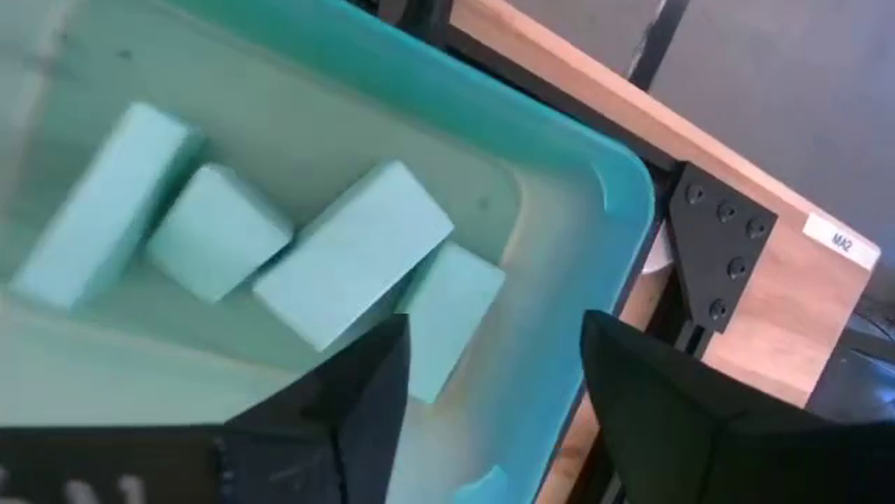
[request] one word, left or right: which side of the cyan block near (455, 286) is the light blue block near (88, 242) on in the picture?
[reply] left
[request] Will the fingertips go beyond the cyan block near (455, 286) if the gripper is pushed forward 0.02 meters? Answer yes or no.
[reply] no
